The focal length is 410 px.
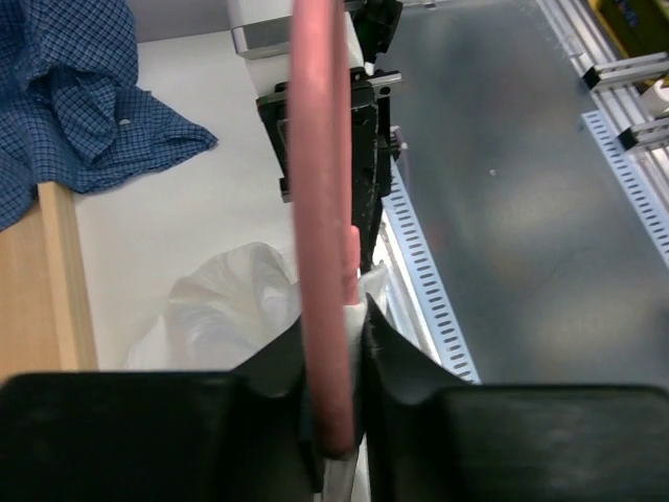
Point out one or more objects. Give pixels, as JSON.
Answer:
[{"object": "hanger", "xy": [319, 188]}]

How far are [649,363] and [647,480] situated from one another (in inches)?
25.83

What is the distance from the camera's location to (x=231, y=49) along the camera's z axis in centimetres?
64.3

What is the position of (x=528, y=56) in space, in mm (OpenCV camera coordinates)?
(327, -337, 700)

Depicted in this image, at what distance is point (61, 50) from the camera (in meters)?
0.44

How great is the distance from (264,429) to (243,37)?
0.559ft

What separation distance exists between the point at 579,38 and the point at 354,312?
855 mm

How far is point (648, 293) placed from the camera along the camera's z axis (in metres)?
0.57

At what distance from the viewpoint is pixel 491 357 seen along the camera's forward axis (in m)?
0.52

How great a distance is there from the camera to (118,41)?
18.78 inches

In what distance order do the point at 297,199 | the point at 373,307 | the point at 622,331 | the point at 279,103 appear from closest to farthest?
the point at 297,199 < the point at 373,307 < the point at 279,103 < the point at 622,331

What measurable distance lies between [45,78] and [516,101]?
26.27 inches

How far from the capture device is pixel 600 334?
546 millimetres

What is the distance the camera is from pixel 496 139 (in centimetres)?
63.3

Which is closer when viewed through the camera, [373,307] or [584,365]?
[373,307]

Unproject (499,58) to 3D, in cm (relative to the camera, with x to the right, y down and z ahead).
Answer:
(27.2, -33.1, 69.1)

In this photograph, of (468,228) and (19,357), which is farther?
(468,228)

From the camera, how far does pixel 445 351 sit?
51.6cm
